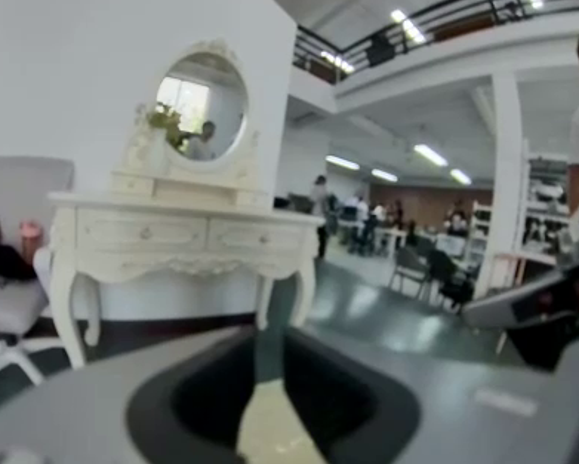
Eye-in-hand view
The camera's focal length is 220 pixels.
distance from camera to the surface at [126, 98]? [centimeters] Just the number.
72.9
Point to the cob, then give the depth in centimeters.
no cob in view
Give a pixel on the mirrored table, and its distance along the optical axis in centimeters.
[182, 239], 64.6 cm
